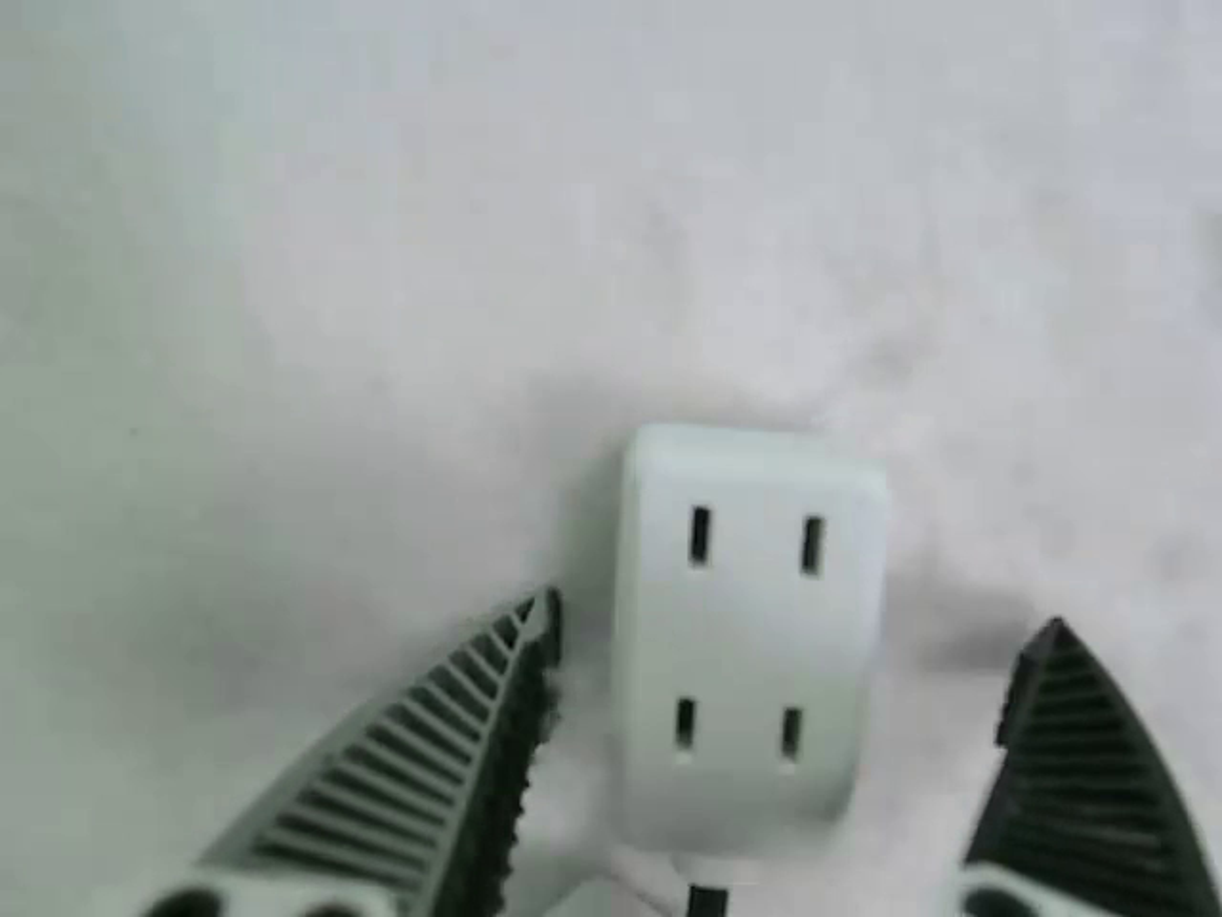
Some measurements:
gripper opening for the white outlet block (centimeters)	3.4
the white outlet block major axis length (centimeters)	6.0
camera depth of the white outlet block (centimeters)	11.4
